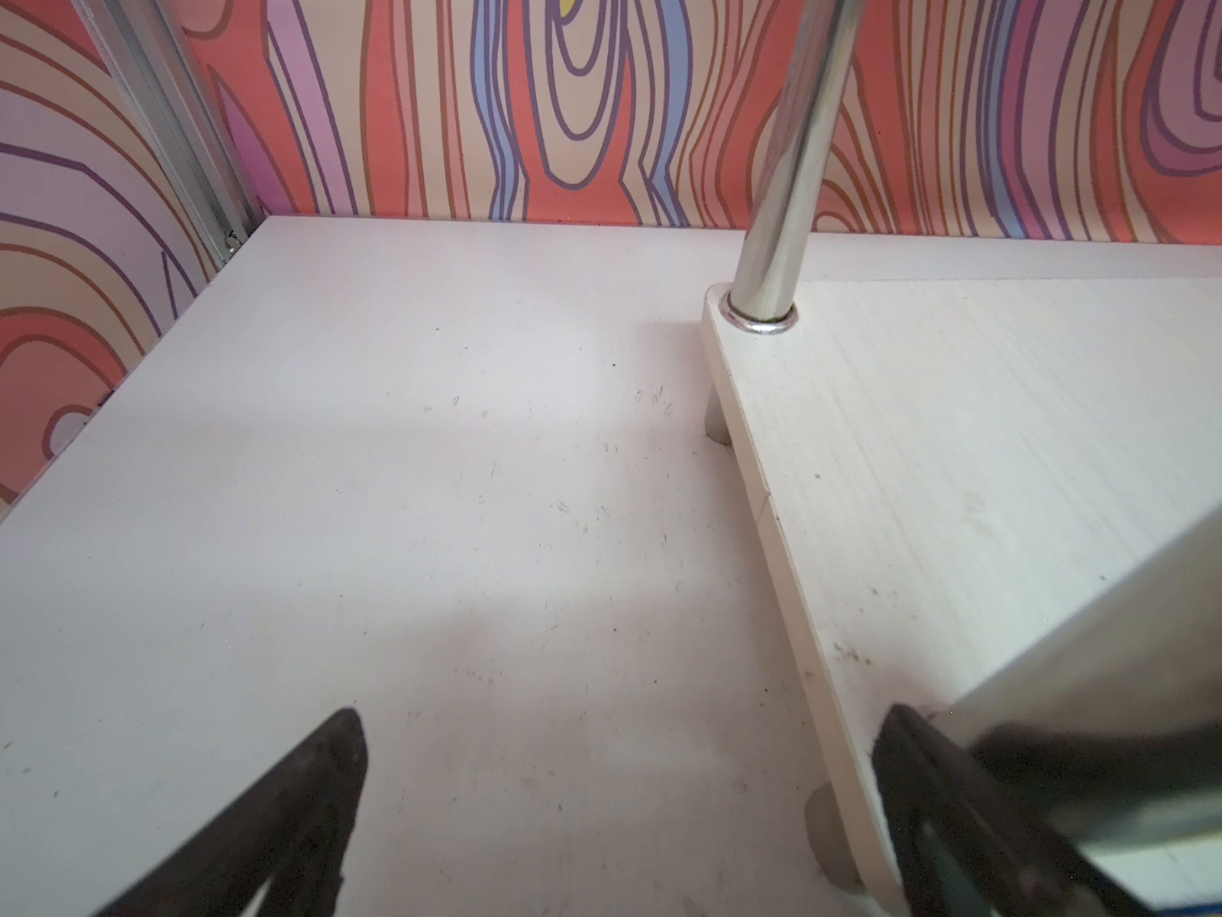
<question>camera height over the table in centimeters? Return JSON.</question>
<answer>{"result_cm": 18.4}</answer>
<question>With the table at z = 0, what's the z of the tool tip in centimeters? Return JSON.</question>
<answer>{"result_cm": 8.0}</answer>
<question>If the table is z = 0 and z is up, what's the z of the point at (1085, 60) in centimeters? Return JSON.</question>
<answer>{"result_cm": 9.9}</answer>
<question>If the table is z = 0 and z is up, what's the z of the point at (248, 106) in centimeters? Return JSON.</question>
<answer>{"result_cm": 5.8}</answer>
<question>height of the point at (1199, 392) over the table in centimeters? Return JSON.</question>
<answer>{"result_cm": 6.2}</answer>
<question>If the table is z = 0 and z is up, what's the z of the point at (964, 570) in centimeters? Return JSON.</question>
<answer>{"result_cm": 6.3}</answer>
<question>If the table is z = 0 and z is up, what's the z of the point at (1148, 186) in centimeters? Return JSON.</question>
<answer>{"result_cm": 2.2}</answer>
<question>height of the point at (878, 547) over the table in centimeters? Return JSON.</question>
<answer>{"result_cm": 6.3}</answer>
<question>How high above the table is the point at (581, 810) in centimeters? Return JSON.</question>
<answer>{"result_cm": 0.0}</answer>
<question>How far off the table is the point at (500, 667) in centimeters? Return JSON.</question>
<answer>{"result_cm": 0.0}</answer>
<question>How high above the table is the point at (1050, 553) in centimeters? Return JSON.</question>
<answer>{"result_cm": 6.2}</answer>
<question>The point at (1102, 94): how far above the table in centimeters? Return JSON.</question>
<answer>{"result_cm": 8.0}</answer>
